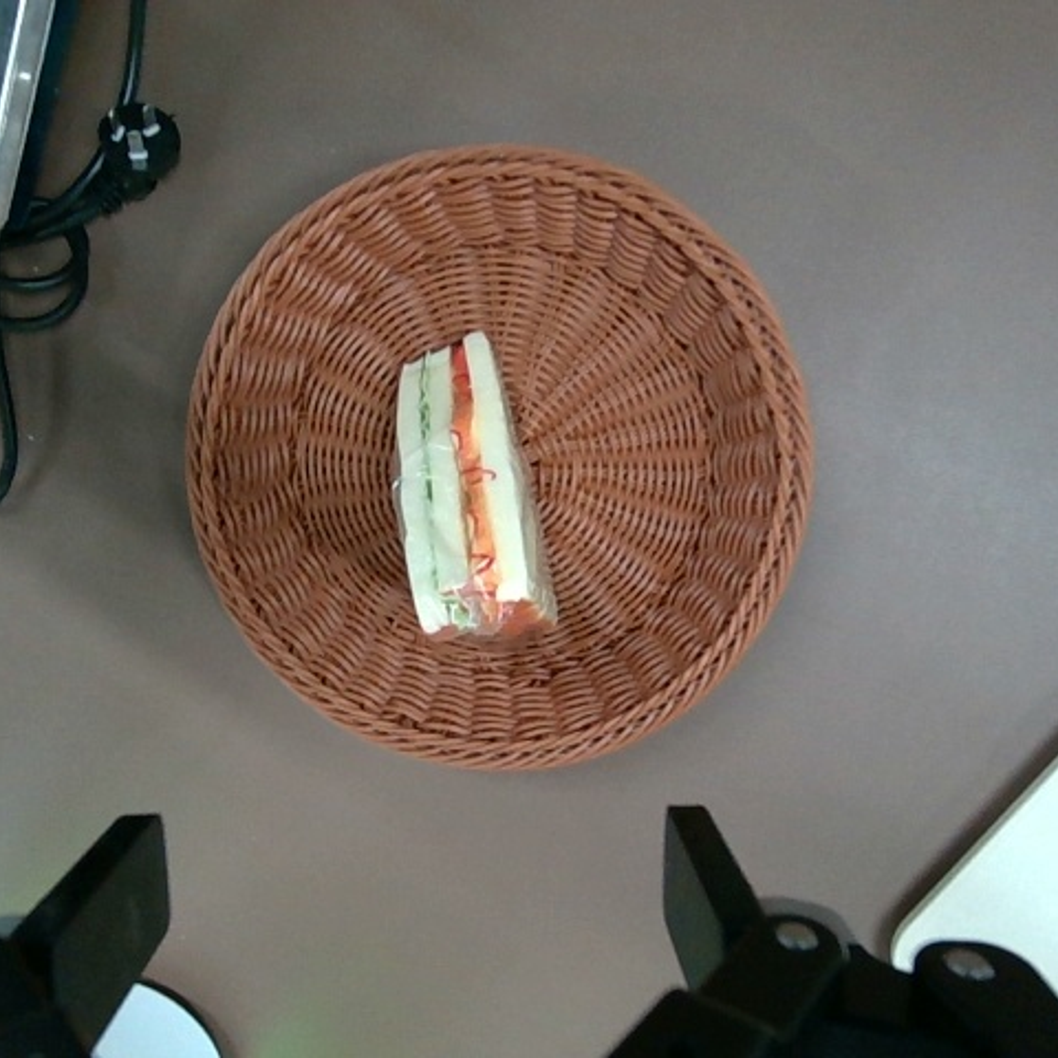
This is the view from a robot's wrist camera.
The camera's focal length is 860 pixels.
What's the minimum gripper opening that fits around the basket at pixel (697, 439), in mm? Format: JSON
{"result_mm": 291}
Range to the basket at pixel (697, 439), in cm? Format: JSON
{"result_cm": 42.9}
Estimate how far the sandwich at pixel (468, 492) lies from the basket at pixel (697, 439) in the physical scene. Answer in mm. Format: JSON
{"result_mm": 134}
